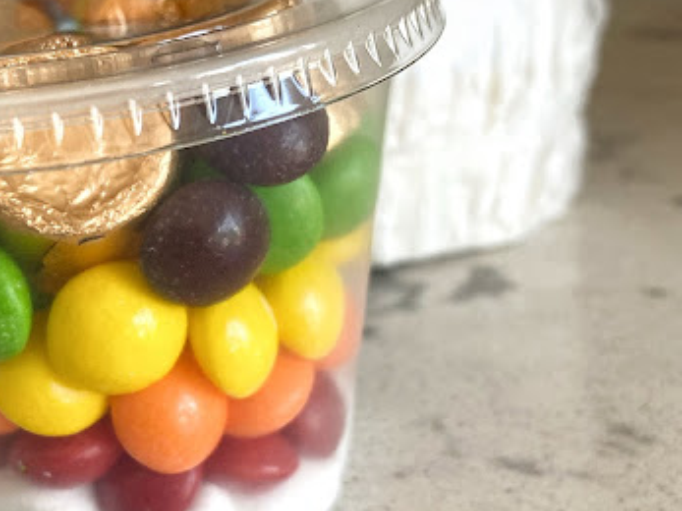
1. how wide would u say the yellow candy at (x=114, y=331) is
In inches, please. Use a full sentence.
The yellow candy at (x=114, y=331) is approximately 0.5 in in width.
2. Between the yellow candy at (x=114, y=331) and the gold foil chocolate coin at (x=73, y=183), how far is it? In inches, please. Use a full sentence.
The gold foil chocolate coin at (x=73, y=183) and the yellow candy at (x=114, y=331) sit about 0.5 in from each other.
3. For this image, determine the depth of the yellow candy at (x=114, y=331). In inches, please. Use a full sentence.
In camera coordinates, the yellow candy at (x=114, y=331) has a depth of 5.2 in.
